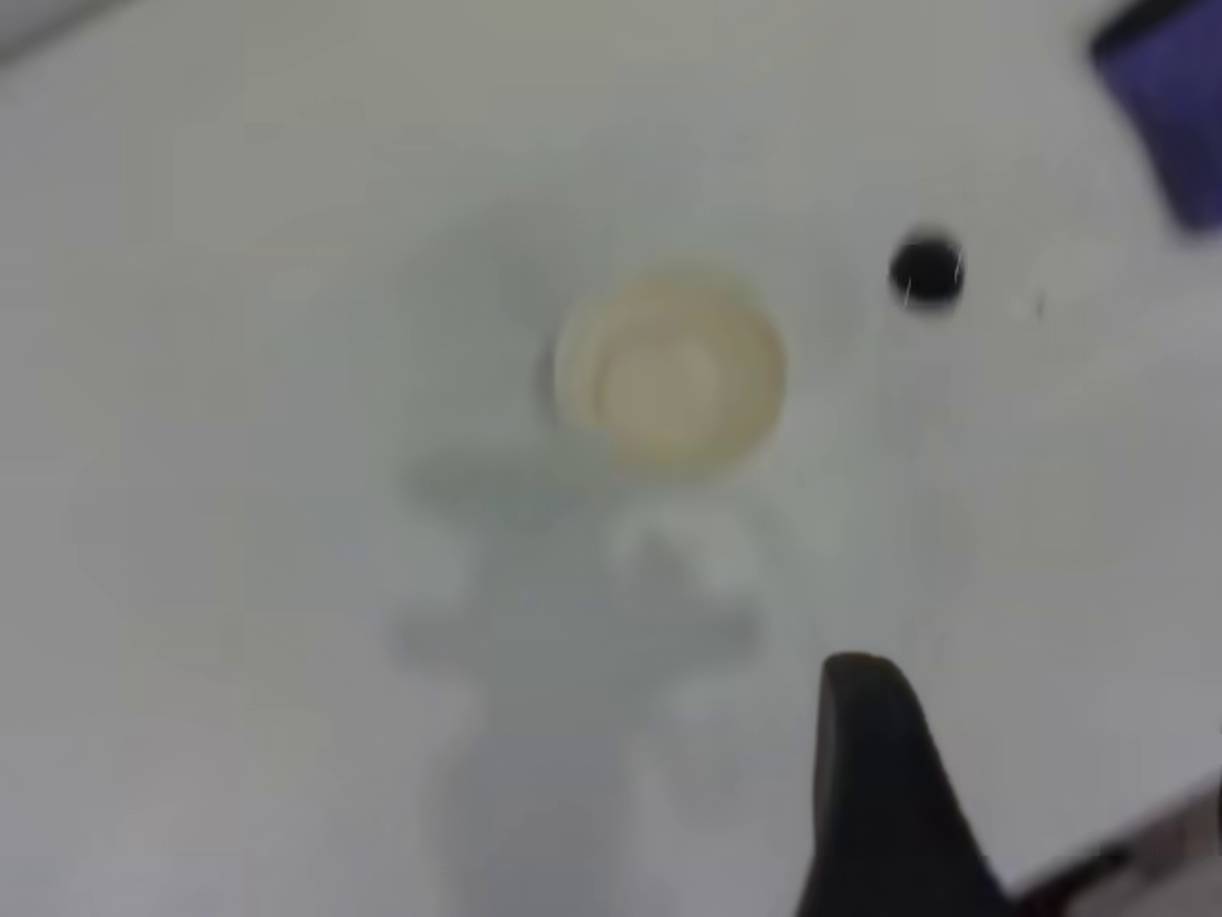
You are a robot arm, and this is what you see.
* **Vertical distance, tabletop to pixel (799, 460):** 0 cm
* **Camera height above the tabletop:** 56 cm
